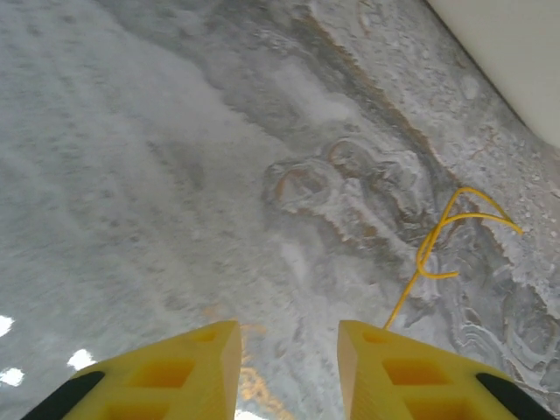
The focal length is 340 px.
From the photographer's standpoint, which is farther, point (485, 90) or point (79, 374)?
point (485, 90)

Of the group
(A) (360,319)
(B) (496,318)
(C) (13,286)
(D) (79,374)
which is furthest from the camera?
(B) (496,318)

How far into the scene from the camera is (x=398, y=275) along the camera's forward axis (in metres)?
0.157

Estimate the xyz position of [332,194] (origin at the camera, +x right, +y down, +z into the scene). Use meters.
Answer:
(0.020, -0.007, 0.142)

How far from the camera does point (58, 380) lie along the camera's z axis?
0.376ft

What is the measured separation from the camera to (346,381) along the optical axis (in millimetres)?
80

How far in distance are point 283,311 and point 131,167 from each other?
0.260 ft

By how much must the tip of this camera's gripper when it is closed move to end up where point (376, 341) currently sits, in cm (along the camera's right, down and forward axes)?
(1.9, -0.6, -1.6)

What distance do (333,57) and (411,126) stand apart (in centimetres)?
4.6

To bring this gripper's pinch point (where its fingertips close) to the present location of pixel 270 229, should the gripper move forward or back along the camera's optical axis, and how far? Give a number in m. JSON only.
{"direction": "forward", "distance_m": 0.041}

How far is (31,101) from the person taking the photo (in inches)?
4.11

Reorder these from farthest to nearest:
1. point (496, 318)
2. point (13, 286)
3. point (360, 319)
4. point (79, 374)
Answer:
point (496, 318), point (360, 319), point (13, 286), point (79, 374)

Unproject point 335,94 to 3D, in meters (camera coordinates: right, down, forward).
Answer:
(0.021, -0.047, 0.138)

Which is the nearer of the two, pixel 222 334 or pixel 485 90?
pixel 222 334

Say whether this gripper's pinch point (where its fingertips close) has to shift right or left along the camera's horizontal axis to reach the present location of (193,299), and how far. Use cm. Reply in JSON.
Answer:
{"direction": "left", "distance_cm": 3.5}

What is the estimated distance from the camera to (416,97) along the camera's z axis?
5.92 inches

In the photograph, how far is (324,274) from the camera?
0.473 ft

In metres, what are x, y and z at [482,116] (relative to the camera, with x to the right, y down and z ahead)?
(0.096, -0.045, 0.164)

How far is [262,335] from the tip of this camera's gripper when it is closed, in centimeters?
4.8

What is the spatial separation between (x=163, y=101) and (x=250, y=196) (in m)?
0.045

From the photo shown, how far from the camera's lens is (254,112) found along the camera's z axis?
0.127 meters

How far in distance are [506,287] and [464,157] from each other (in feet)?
0.251

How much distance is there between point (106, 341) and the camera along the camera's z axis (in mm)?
118

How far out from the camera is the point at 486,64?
14.6 centimetres

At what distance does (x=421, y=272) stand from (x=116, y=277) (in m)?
0.130

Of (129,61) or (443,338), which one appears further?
(443,338)

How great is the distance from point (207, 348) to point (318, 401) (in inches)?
3.89
